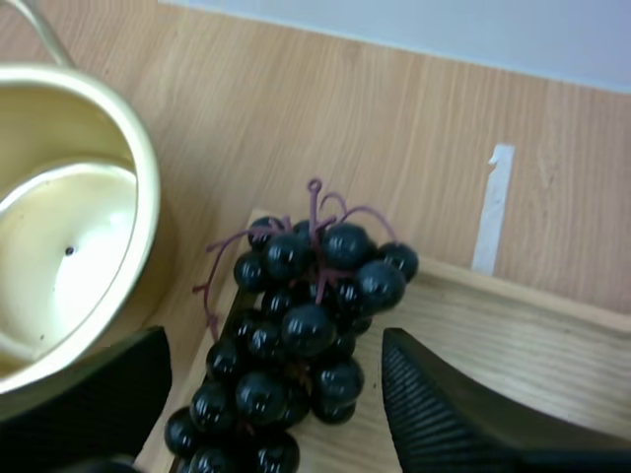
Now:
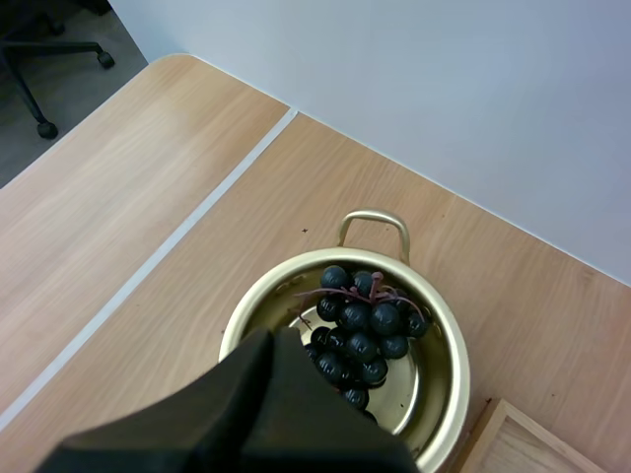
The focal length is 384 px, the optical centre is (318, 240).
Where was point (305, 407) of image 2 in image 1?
on the gripper
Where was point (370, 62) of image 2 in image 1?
out of view
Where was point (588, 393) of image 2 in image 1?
[372, 178]
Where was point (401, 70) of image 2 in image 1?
out of view
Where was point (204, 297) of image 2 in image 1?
out of view
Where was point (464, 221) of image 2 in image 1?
[202, 33]
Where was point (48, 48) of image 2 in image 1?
out of view
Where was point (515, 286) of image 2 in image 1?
[272, 87]
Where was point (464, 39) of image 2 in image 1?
out of view
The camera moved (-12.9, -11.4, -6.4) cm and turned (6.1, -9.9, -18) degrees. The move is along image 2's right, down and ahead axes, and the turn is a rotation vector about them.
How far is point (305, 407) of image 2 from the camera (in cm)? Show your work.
Same point in image 1: it moves with the camera, so can't triangulate
Depth: about 6.8 cm
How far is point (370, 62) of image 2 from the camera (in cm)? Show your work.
Same point in image 1: out of view, so can't triangulate
Depth: about 30.9 cm
